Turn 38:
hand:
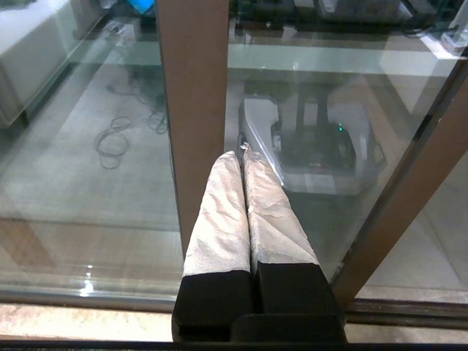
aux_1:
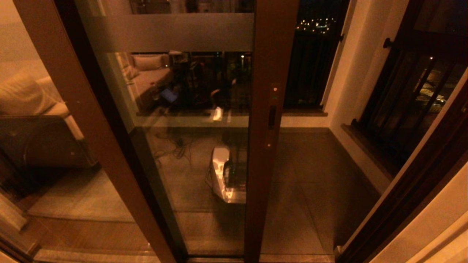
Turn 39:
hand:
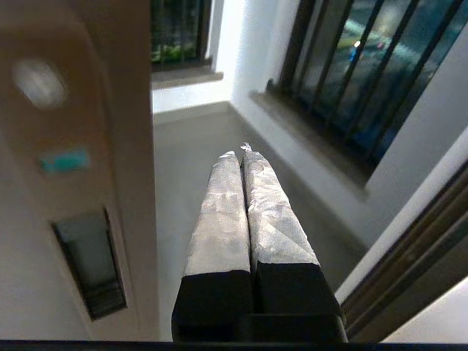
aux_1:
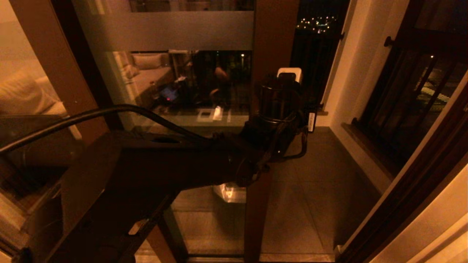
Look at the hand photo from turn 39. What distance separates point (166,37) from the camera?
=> Close to 183.9 cm.
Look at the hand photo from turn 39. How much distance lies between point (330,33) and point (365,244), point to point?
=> 100.9 cm
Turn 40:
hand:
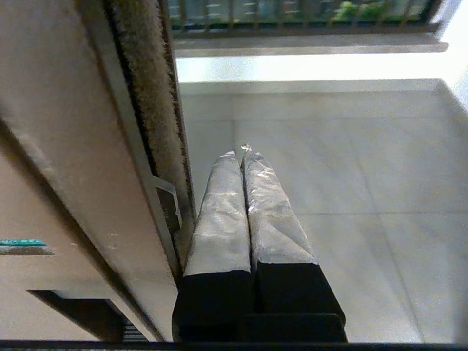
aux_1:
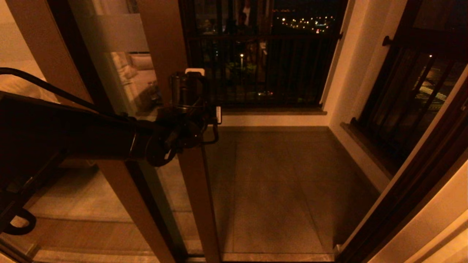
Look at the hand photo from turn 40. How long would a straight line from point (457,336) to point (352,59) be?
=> approx 142.4 cm
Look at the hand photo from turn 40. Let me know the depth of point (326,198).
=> Around 144.6 cm.
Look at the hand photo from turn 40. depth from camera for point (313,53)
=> Depth: 183.1 cm.
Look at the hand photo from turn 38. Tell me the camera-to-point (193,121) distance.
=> The camera is 47.7 cm from point (193,121).
